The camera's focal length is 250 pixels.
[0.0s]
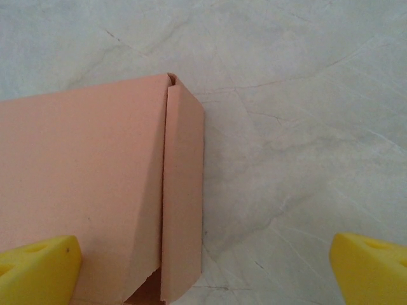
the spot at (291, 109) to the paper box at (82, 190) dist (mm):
117
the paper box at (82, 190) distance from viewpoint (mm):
113
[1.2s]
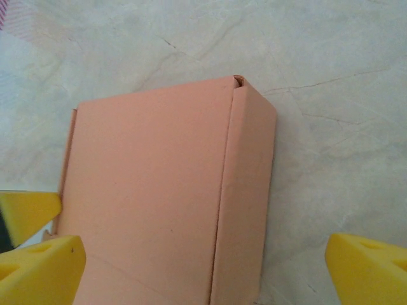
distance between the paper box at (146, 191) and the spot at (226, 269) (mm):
56
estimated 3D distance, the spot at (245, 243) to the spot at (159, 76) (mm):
151
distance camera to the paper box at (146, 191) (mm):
133
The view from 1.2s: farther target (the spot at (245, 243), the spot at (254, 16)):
spot at (254, 16)
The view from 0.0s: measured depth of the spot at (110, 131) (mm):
120
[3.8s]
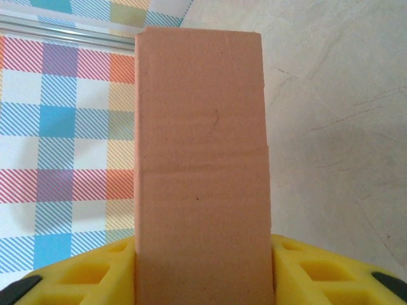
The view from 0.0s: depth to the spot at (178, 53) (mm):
174
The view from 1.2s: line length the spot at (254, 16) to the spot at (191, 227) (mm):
140
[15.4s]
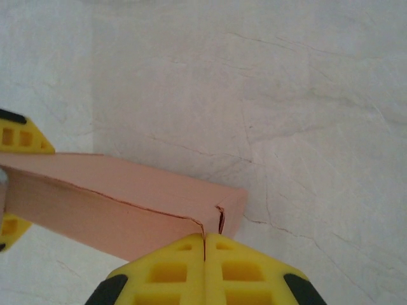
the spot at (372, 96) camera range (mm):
210
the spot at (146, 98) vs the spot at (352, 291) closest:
spot at (352, 291)
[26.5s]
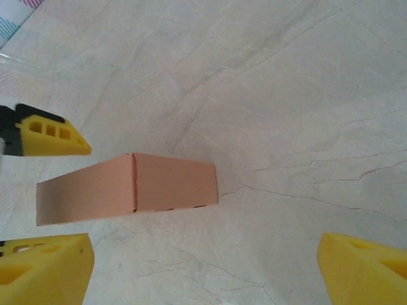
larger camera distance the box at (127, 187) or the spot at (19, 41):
spot at (19, 41)
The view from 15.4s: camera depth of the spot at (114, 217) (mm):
108
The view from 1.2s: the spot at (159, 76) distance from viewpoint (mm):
208
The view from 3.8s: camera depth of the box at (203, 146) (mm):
74
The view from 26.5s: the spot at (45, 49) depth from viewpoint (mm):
515
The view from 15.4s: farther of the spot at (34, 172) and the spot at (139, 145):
spot at (139, 145)
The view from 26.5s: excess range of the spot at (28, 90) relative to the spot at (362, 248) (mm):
470
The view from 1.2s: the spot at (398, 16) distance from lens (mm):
117
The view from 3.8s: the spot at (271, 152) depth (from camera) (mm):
262
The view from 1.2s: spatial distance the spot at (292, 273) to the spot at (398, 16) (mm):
133
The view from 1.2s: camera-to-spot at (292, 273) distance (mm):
124
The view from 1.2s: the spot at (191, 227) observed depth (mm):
111
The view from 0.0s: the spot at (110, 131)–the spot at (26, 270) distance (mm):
68
